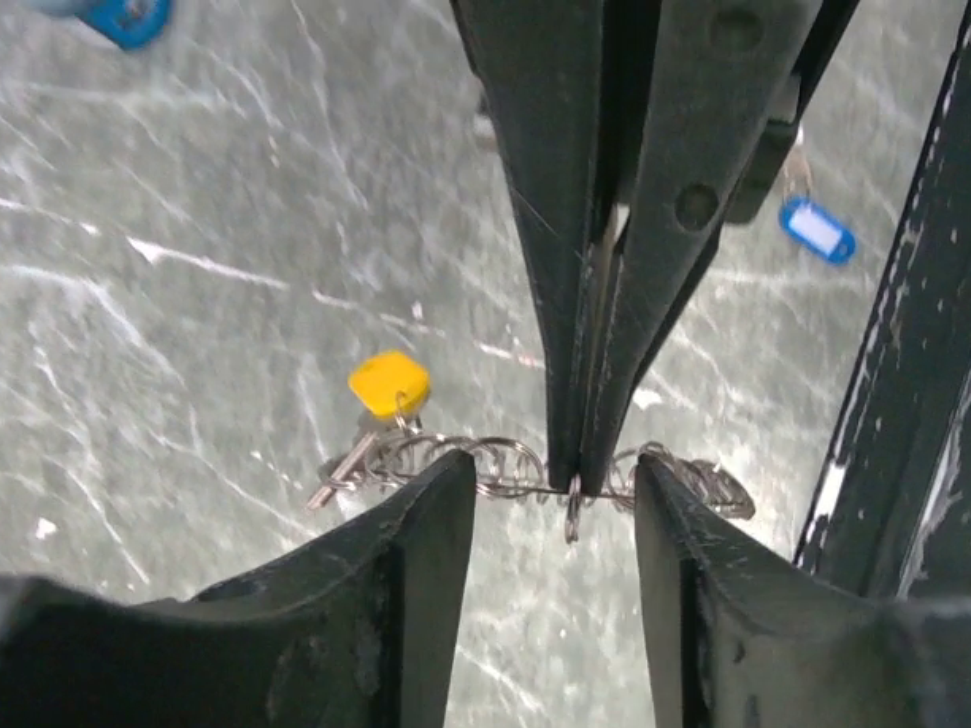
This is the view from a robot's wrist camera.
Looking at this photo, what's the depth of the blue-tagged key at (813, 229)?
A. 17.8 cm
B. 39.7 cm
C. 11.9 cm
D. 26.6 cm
B
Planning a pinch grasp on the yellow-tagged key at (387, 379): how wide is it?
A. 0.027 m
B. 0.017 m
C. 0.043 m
C
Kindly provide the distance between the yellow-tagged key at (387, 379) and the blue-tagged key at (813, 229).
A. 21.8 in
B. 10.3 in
B
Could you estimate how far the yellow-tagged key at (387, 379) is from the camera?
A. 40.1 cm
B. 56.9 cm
A
